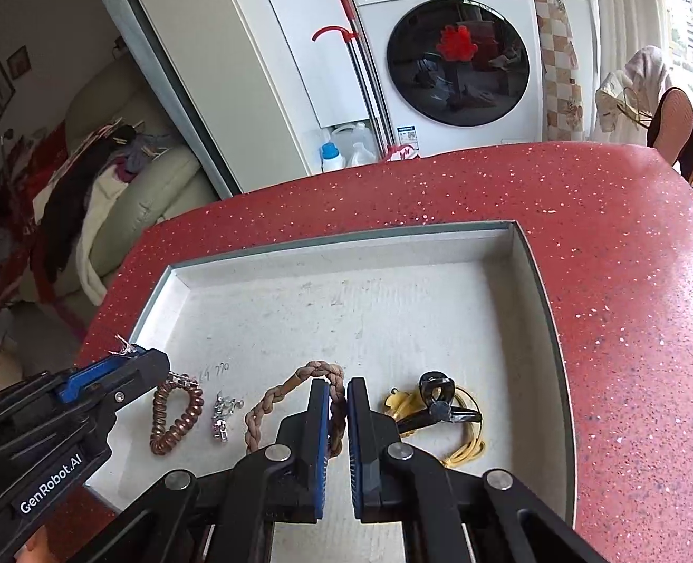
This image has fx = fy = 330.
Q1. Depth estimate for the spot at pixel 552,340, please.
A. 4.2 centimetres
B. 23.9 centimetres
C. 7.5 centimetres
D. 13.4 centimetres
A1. D

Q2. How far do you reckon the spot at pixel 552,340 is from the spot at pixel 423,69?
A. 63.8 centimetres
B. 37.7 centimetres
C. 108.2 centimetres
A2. C

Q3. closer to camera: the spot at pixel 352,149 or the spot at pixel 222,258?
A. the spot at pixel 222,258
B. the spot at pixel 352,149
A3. A

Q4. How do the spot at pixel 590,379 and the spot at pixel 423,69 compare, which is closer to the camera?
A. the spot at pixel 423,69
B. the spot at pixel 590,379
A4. B

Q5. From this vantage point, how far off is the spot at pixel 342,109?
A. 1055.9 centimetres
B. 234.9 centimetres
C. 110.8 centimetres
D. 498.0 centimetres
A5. C

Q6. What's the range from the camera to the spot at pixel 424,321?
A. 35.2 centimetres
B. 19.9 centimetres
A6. B

